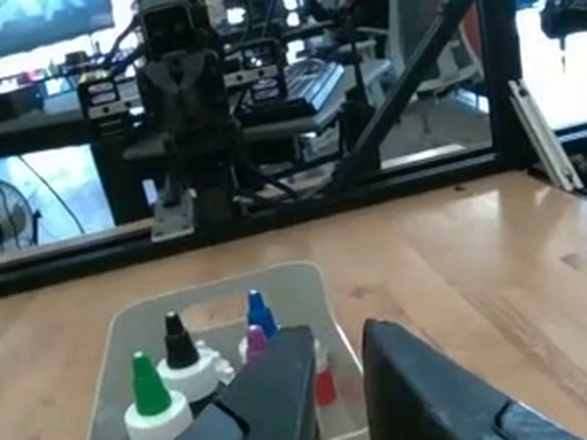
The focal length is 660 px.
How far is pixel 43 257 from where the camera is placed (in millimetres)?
802

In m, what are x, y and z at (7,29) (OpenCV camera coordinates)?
(-0.557, -0.370, 1.247)

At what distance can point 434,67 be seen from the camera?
29.36 inches

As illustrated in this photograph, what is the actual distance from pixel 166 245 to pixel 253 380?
68.7cm

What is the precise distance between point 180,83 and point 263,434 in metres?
0.554

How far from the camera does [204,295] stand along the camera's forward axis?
437 millimetres

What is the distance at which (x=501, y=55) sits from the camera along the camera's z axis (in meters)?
0.753

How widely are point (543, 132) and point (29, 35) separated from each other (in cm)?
104.5

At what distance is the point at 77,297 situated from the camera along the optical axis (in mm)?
697

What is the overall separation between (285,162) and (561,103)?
1.343 ft

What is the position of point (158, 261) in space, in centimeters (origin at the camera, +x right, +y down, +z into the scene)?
(-15.6, 4.8, 74.9)

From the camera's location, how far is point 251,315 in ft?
0.989

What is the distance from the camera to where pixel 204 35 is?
61.7 cm

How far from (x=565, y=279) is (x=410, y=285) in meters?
0.122

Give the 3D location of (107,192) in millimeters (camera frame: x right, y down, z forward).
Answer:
(-333, -49, 1161)

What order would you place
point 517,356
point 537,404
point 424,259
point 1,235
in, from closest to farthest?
point 537,404
point 517,356
point 424,259
point 1,235

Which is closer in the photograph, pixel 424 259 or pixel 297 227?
pixel 424 259

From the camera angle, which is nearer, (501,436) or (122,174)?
(501,436)

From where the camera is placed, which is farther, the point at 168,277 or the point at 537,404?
the point at 168,277

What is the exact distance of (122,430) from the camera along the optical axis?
0.328 m

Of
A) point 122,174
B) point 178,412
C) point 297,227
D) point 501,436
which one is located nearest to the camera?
point 501,436

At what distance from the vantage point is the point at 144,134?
1097 mm

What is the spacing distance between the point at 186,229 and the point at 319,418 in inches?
15.96
